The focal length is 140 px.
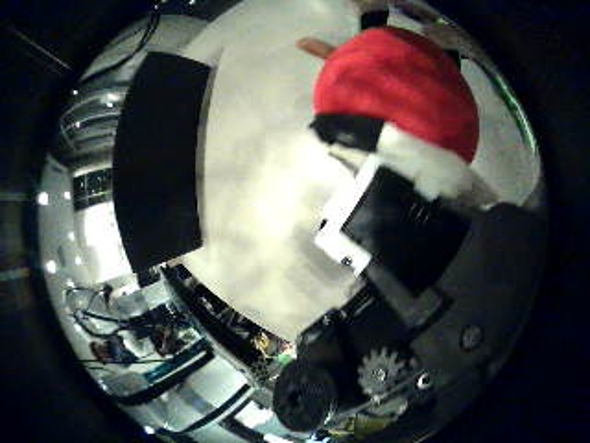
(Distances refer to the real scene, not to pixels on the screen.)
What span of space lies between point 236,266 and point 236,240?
0.045 meters

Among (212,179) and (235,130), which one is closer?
(235,130)

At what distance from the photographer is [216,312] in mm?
293

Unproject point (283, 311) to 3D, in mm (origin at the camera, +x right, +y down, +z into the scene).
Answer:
(-13, 124, 164)

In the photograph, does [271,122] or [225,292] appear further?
[225,292]

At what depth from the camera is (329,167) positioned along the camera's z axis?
0.339 ft

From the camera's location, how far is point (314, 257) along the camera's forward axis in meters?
0.126

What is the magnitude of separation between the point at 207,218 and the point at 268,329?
8.43 inches

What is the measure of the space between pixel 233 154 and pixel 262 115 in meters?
0.058

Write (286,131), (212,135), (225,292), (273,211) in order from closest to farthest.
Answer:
(286,131) < (273,211) < (212,135) < (225,292)

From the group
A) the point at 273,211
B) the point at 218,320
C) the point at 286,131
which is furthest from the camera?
the point at 218,320

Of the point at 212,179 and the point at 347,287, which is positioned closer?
the point at 347,287

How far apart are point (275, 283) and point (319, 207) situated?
0.107 meters

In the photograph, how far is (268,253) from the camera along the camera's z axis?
0.503ft

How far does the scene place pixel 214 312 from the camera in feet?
0.952

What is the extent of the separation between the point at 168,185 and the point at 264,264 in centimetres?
18.9

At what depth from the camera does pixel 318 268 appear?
126 millimetres

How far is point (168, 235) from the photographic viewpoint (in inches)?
6.89

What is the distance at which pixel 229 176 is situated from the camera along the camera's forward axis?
16.0cm

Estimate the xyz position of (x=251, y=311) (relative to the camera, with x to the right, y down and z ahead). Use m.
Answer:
(-0.070, 0.157, 0.203)

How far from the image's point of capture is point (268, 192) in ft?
0.447

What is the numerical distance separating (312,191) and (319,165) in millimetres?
22

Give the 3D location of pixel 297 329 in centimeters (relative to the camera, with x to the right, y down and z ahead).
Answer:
(0.7, 15.4, 15.9)
